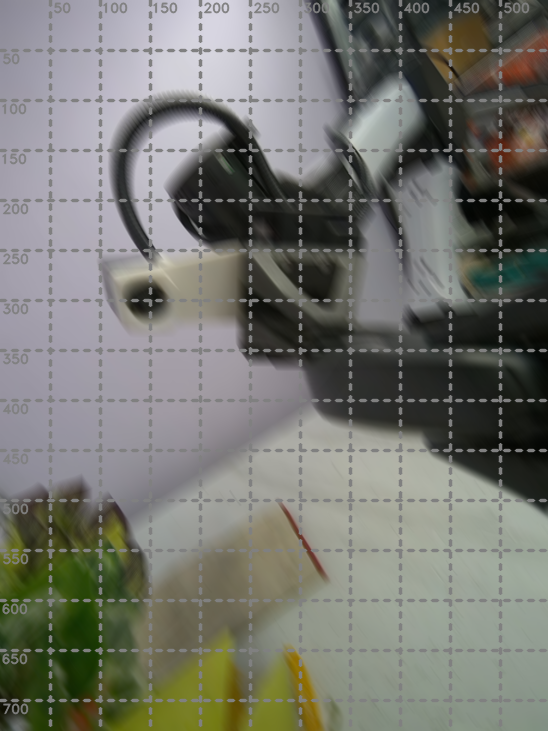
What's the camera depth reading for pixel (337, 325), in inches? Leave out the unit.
5.5

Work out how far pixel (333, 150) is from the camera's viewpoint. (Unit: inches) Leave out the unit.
13.6

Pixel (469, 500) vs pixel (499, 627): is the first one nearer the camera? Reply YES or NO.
NO.

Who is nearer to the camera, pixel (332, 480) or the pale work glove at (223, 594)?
pale work glove at (223, 594)

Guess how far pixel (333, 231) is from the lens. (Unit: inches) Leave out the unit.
7.6

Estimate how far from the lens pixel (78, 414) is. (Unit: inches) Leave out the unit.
24.0

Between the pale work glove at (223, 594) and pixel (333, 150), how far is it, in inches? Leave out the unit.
20.3

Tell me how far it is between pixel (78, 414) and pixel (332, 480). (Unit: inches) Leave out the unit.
19.0

